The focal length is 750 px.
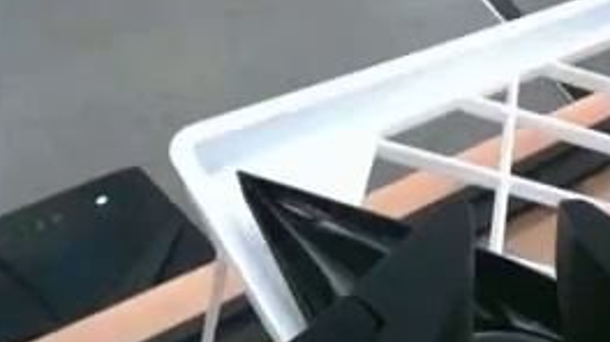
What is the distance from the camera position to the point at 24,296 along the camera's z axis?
0.699 meters

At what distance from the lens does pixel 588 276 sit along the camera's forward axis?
0.277 feet

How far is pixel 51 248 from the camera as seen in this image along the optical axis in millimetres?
731

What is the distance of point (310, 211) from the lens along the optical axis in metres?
0.180

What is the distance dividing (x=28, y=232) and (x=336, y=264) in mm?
622

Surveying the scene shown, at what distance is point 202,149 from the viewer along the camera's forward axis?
0.631 ft

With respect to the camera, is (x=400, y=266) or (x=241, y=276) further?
(x=241, y=276)

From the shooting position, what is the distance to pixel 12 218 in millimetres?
748

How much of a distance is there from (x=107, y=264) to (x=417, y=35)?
1.142 m

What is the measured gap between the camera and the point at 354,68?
1.620m

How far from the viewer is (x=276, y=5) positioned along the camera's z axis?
170.5 centimetres

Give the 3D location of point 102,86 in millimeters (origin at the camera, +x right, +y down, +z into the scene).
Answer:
(-373, -164, 1512)

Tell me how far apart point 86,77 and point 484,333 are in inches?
56.84

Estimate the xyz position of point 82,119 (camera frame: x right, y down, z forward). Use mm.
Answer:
(-395, -99, 1462)

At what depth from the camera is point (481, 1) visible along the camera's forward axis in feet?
5.943

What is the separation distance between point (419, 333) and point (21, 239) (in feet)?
2.350

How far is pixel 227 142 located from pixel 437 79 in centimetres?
6.7

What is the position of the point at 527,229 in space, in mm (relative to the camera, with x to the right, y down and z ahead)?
(115, 31, 375)

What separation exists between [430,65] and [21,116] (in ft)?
4.405
